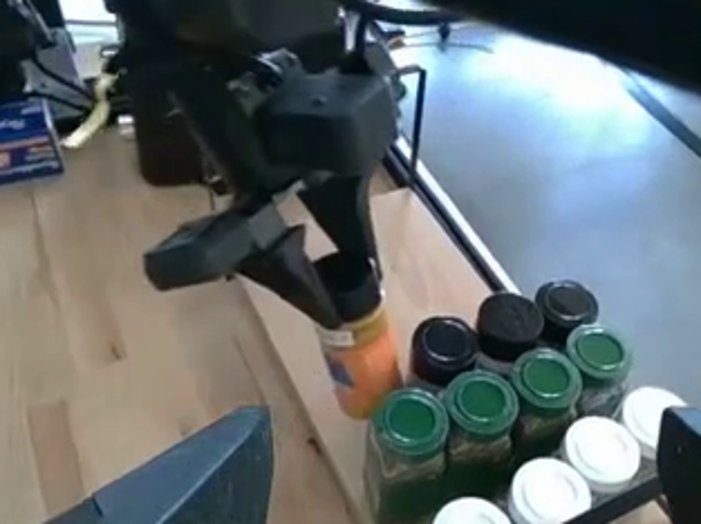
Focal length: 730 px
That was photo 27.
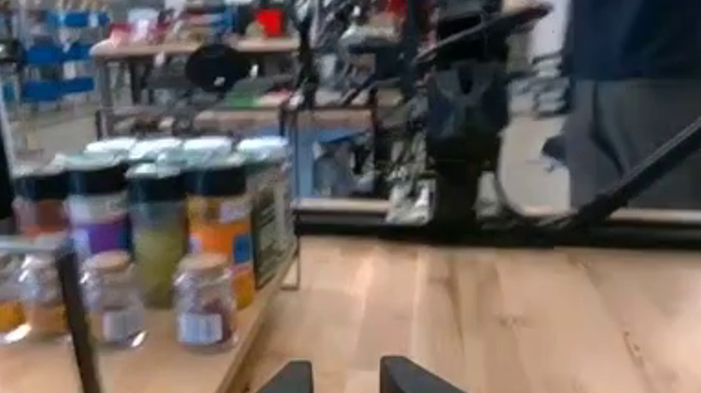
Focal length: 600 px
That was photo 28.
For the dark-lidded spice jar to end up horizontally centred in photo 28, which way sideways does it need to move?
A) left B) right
B)
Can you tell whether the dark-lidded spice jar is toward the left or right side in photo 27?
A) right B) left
A)
